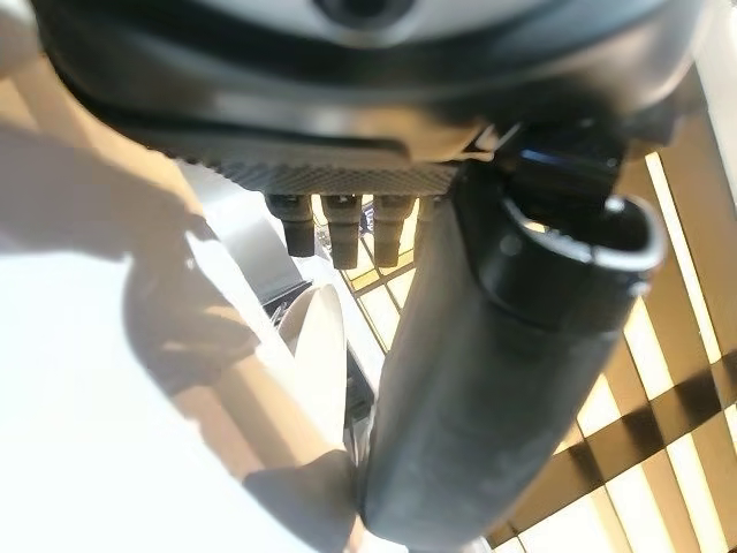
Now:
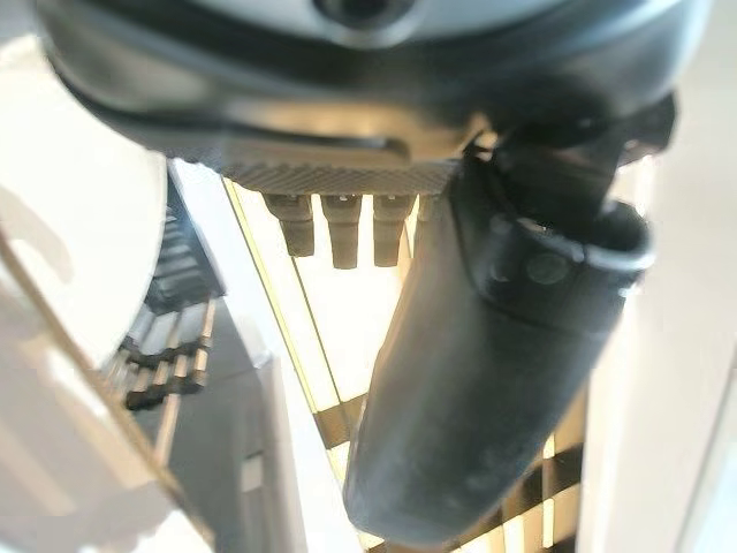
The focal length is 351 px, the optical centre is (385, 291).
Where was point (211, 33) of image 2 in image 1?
on the gripper
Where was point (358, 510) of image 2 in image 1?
on the gripper
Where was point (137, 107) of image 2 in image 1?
on the gripper
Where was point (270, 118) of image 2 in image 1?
on the gripper
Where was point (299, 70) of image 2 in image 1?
on the gripper
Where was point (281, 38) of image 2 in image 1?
on the gripper
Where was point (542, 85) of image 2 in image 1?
on the gripper
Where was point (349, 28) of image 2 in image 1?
on the gripper
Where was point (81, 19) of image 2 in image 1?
on the gripper
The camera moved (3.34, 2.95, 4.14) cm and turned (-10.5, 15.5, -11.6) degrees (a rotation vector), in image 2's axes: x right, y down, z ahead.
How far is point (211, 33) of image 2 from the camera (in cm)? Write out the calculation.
In image 1: it moves with the camera, so can't triangulate
Estimated depth ≈ 4.3 cm
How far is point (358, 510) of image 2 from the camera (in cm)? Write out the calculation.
In image 1: it moves with the camera, so can't triangulate
Estimated depth ≈ 9.0 cm
